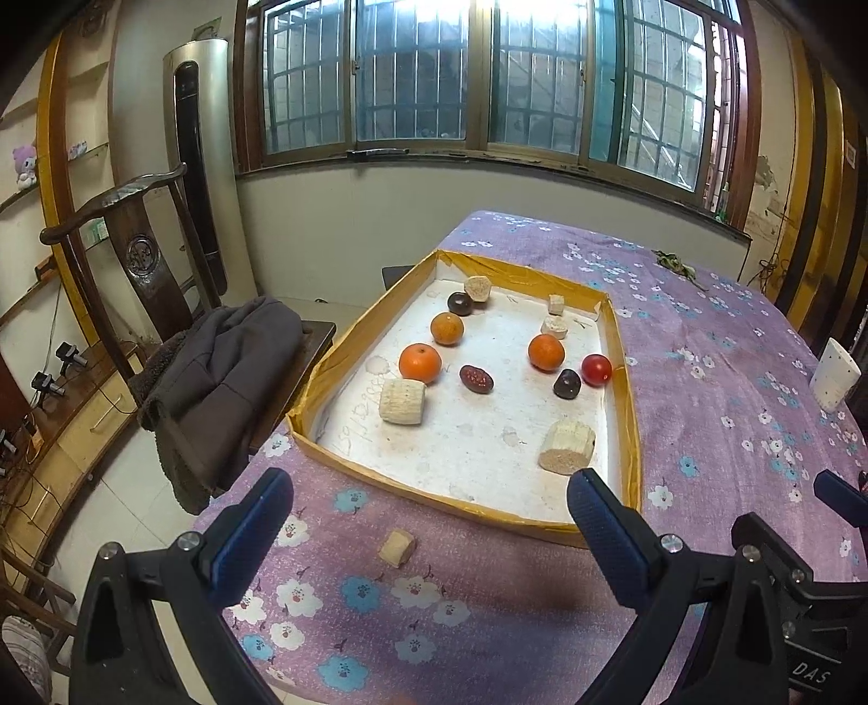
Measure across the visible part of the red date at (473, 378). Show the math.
Physical size ≈ 3.1 cm
Endpoints: (460, 369), (491, 390)
Apparent size = √((491 - 460)² + (390 - 369)²) = 37 px
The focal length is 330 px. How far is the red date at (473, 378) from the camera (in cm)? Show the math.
Distance = focal length × physical size / apparent size = 330 × 3.1 / 37 = 27.6 cm
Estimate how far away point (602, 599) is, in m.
0.144
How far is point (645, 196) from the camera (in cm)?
104.5
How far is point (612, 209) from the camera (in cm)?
113.7
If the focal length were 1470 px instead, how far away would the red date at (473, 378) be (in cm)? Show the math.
Distance = focal length × physical size / apparent size = 1470 × 3.1 / 37 = 123.2 cm
